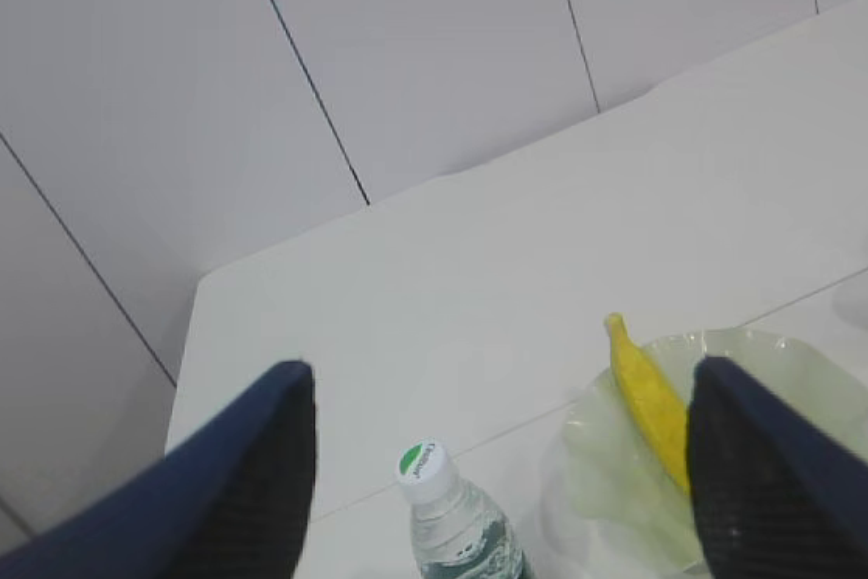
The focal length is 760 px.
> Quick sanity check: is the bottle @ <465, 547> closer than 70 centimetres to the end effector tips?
yep
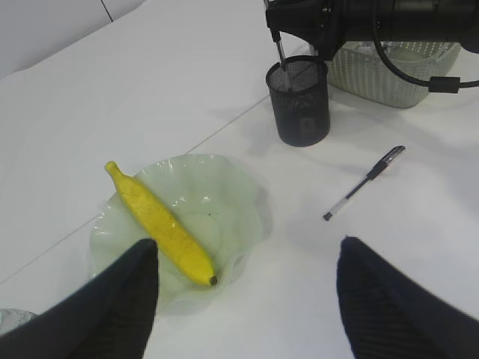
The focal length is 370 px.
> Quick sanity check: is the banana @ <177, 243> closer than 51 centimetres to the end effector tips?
yep
